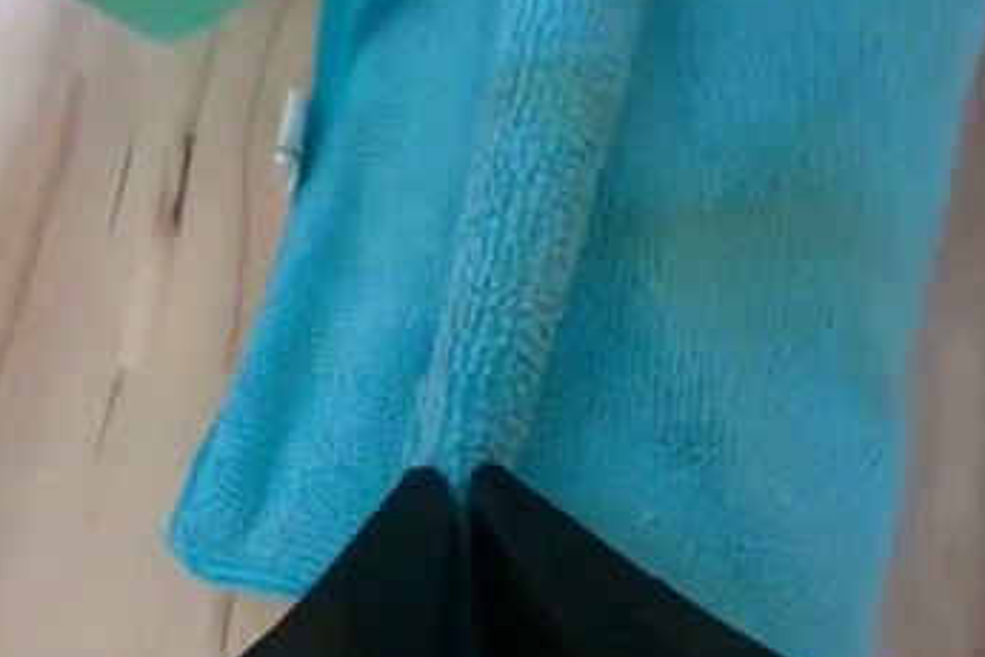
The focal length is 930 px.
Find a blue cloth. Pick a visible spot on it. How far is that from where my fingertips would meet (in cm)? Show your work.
Where the fingertips would meet: pixel (451, 511), depth ≈ 11.0 cm
Blue cloth: pixel (620, 198), depth ≈ 13.9 cm
Ahead = object depth - fingertip depth = 13.9 - 11.0 = 2.9 cm
Right of the fingertips ≈ 2.8 cm
Down from the fingertips ≈ -4.2 cm
Distance = √(ahead² + right² + down²) = √(2.9² + 2.8² + (-4.2)²) = 5.8 cm
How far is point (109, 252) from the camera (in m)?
0.242
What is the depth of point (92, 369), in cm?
23.5
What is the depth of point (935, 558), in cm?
14.4
